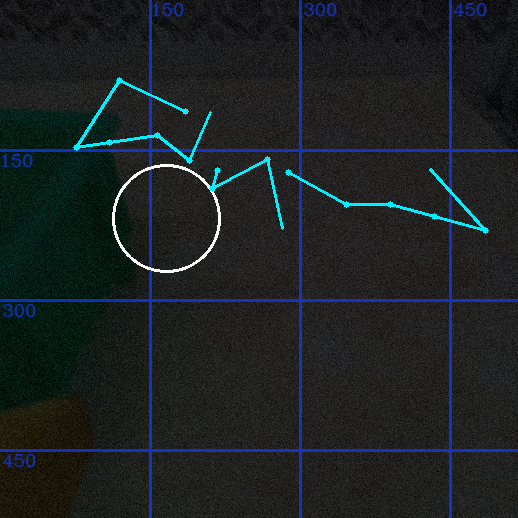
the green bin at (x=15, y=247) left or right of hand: left
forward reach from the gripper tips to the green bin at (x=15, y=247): 6.3 cm
